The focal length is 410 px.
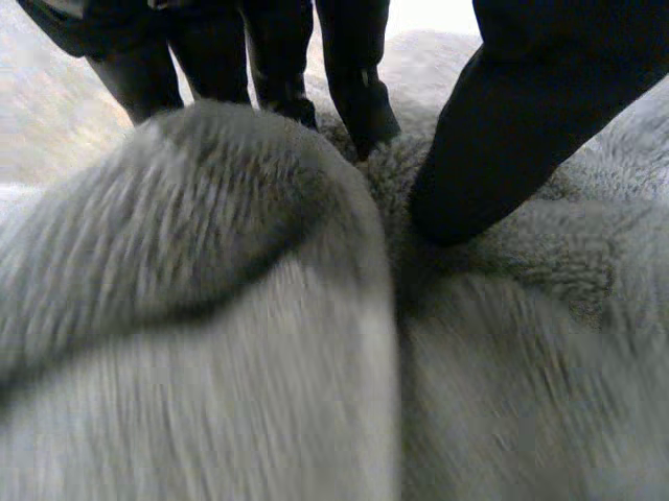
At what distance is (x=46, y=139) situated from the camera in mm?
480

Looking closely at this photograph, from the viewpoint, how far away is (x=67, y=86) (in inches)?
18.75

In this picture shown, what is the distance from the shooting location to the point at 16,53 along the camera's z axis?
1.480 ft

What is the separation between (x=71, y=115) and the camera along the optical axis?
484mm

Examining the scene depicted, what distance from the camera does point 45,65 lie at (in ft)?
1.521

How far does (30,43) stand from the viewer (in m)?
0.454

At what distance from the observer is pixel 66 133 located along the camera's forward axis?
486 mm

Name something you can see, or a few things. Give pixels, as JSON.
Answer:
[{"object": "grey fleece", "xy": [209, 365]}]
